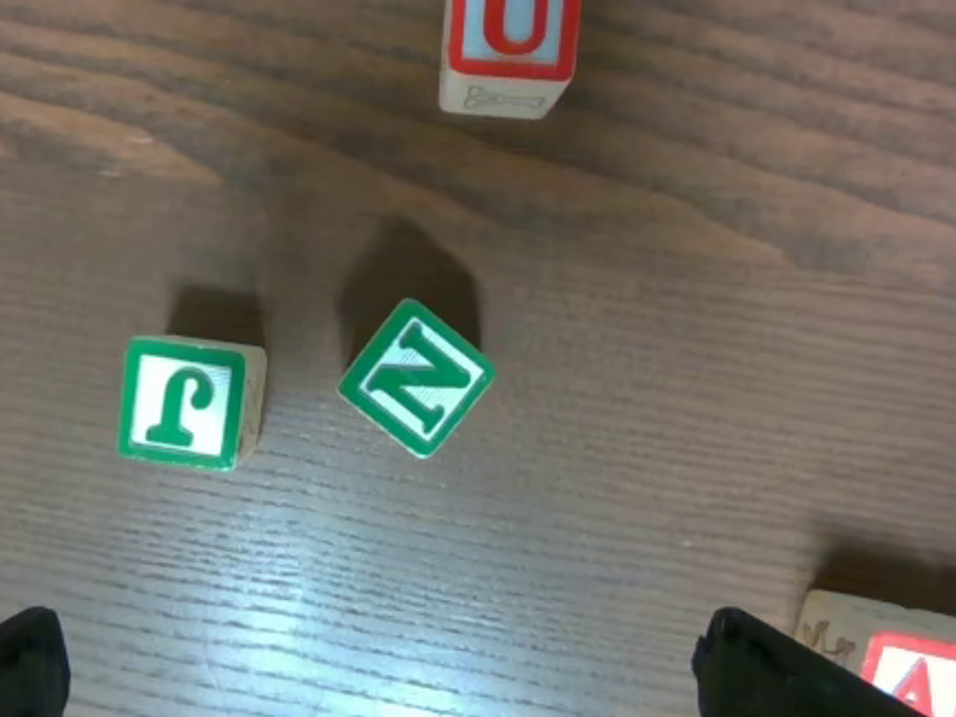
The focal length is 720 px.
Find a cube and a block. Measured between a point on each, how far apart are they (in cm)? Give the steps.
Cube: at (511, 36), depth ≈ 16.7 cm
Block: at (190, 398), depth ≈ 17.6 cm
Difference in the image plane ≈ 11.4 cm
Depth difference = 17.6 − 16.7 = 0.9 cm
Total distance = √(difference in the image plane² + depth difference²) = √(11.4² + 0.9²) = 11.4 cm
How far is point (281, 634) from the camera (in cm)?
21.4
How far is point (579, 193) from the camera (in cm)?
20.0
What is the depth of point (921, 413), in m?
0.204
